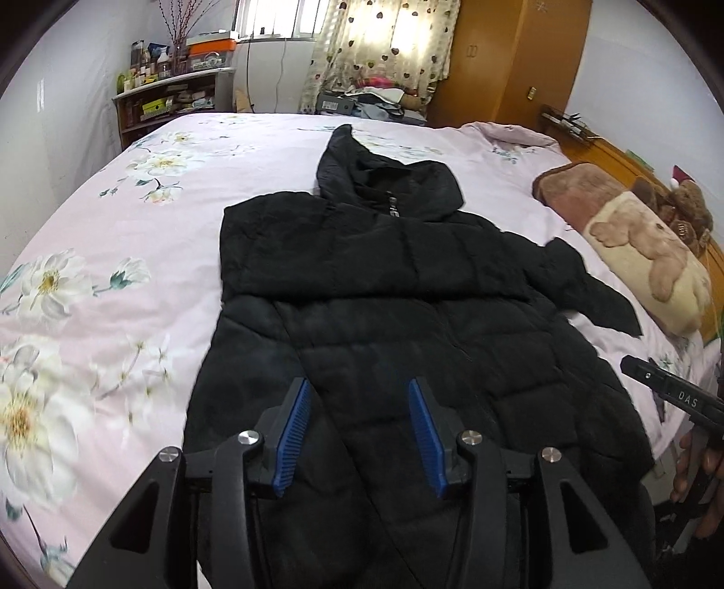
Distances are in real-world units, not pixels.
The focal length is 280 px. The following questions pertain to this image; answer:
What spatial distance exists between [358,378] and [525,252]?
1.218ft

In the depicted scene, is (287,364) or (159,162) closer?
(287,364)

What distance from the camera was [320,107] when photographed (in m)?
1.369

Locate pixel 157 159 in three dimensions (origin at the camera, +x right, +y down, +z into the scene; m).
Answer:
(-0.462, -0.347, 0.446)

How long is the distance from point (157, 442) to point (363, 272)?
0.845ft

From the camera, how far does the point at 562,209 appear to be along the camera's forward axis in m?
0.661

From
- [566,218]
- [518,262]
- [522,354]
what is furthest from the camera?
[566,218]

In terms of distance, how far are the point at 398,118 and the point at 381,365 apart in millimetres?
1678

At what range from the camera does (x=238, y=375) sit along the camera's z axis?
191mm

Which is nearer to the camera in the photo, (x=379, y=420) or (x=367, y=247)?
(x=379, y=420)

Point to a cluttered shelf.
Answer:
(172, 95)

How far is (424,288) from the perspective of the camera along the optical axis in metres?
0.303

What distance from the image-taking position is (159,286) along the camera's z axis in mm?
265

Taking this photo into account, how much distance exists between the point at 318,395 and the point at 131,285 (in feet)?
0.865

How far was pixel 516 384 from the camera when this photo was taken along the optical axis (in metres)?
0.235

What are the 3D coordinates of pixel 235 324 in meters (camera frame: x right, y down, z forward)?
(-0.109, 0.013, 0.230)

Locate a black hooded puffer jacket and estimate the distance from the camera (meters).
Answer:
[385, 290], 0.287 meters

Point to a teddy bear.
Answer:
(688, 204)

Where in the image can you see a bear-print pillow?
(634, 249)

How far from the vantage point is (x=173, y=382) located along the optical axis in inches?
8.06

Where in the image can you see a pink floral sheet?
(91,272)

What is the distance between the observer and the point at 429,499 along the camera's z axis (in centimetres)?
16.4
